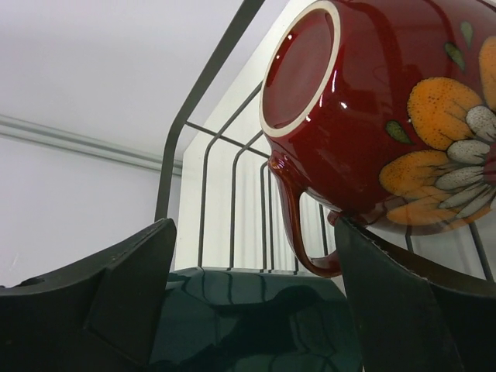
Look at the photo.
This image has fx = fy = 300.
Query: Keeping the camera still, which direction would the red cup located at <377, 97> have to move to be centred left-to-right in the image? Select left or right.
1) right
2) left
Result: 2
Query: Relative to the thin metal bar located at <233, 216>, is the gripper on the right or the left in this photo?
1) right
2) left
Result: 1
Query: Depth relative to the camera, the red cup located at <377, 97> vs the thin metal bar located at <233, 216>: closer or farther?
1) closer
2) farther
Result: 1
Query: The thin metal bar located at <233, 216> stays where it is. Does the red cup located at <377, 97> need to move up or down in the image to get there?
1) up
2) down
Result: 2
